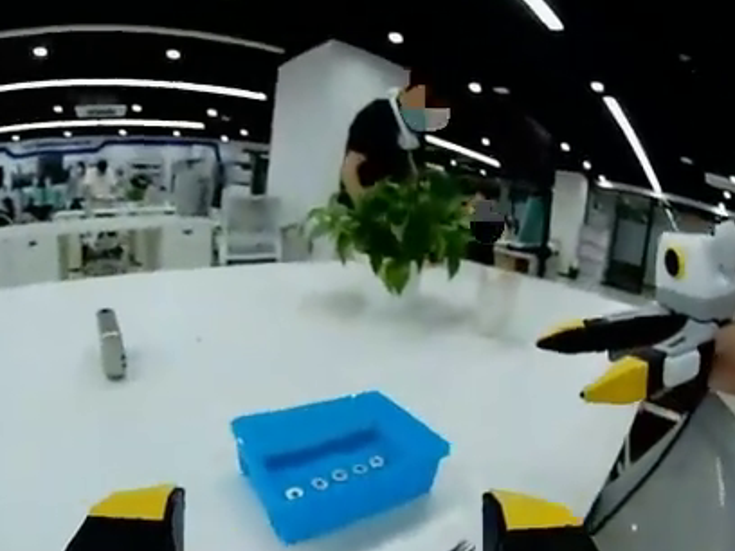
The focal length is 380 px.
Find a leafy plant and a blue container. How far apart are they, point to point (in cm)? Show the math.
Leafy plant: pixel (408, 225), depth ≈ 74.8 cm
Blue container: pixel (326, 465), depth ≈ 34.9 cm
Gap in the image plane ≈ 35.6 cm
Depth gap = 74.8 - 34.9 = 39.9 cm
Straight-line distance = √(gap in the image plane² + depth gap²) = √(35.6² + 39.9²) = 53.5 cm
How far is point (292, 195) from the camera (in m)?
3.561
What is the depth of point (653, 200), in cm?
367.1
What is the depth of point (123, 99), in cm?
414.0
